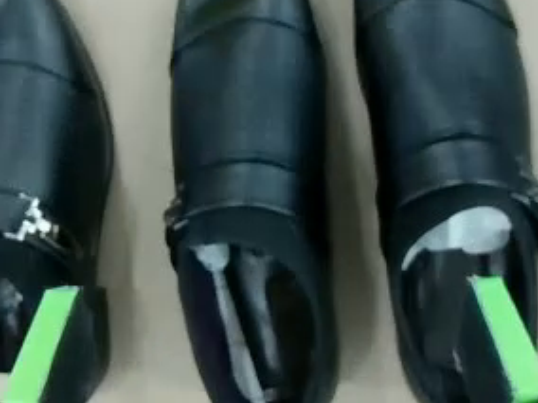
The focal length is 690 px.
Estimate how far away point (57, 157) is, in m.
0.356
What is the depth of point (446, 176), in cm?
27.7
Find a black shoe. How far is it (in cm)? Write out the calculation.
Pixel: (440, 61)
Edges: (377, 167), (529, 146)
Size in pixels = √((529 - 377)² + (167 - 146)²) = 153 px
Actual size ≈ 7.1 cm
Depth = focal length · actual size / size in pixels = 690 · 7.1 / 153 = 32.0 cm
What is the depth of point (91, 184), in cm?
37.7
